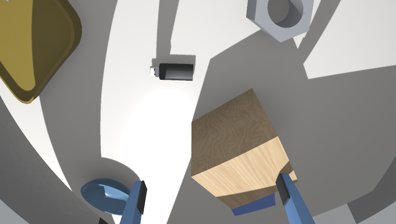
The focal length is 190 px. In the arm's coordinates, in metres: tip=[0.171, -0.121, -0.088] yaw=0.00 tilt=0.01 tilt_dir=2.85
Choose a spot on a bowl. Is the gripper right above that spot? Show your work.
Bowl: at (106, 195)
Going straight down, the gripper lands at: (213, 182)
Offset right in the picture: about -0.138 m
Offset up in the picture: about -0.113 m
Picture right, in the arm's axes = (cos(yaw), sin(yaw)) = (cos(0.00), sin(0.00)) = (1.000, 0.000)
Picture up, in the arm's axes = (-sin(yaw), cos(yaw)) = (0.000, 1.000)
Move = offset right * picture right + offset up * picture up = -0.138 * (1.000, 0.000) + (-0.113) * (0.000, 1.000) = (-0.138, -0.113) m
Target = tip + move = (0.171, -0.121) + (-0.138, -0.113) = (0.033, -0.234) m
Length of the move = sqrt((-0.138)^2 + (-0.113)^2) = 0.178 m
Lined up (within 0.02 m)? 0.178 >= 0.02, so no
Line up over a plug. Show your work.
Plug: at (173, 71)
Going straight down, the gripper lands at: (213, 182)
Offset right in the picture: about -0.025 m
Offset up in the picture: about 0.057 m
Picture right, in the arm's axes = (cos(yaw), sin(yaw)) = (cos(0.00), sin(0.00)) = (1.000, 0.000)
Picture up, in the arm's axes = (-sin(yaw), cos(yaw)) = (0.000, 1.000)
Move = offset right * picture right + offset up * picture up = -0.025 * (1.000, 0.000) + 0.057 * (0.000, 1.000) = (-0.025, 0.057) m
Target = tip + move = (0.171, -0.121) + (-0.025, 0.057) = (0.146, -0.064) m
Length of the move = sqrt((-0.025)^2 + 0.057^2) = 0.062 m
Lined up before the move (within 0.02 m)? 0.062 >= 0.02, so no
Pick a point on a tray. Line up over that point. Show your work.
Tray: at (35, 43)
Going straight down, the gripper lands at: (213, 182)
Offset right in the picture: about -0.145 m
Offset up in the picture: about 0.094 m
Picture right, in the arm's axes = (cos(yaw), sin(yaw)) = (cos(0.00), sin(0.00)) = (1.000, 0.000)
Picture up, in the arm's axes = (-sin(yaw), cos(yaw)) = (0.000, 1.000)
Move = offset right * picture right + offset up * picture up = -0.145 * (1.000, 0.000) + 0.094 * (0.000, 1.000) = (-0.145, 0.094) m
Target = tip + move = (0.171, -0.121) + (-0.145, 0.094) = (0.026, -0.027) m
Length of the move = sqrt((-0.145)^2 + 0.094^2) = 0.173 m
Lined up before the move (within 0.02 m)? 0.173 >= 0.02, so no
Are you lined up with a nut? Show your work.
Nut: at (289, 24)
Going straight down, the gripper lands at: (213, 182)
Offset right in the picture: about 0.052 m
Offset up in the picture: about 0.093 m
Picture right, in the arm's axes = (cos(yaw), sin(yaw)) = (cos(0.00), sin(0.00)) = (1.000, 0.000)
Picture up, in the arm's axes = (-sin(yaw), cos(yaw)) = (0.000, 1.000)
Move = offset right * picture right + offset up * picture up = 0.052 * (1.000, 0.000) + 0.093 * (0.000, 1.000) = (0.052, 0.093) m
Target = tip + move = (0.171, -0.121) + (0.052, 0.093) = (0.223, -0.028) m
Length of the move = sqrt(0.052^2 + 0.093^2) = 0.107 m
Lined up (within 0.02 m)? 0.107 >= 0.02, so no
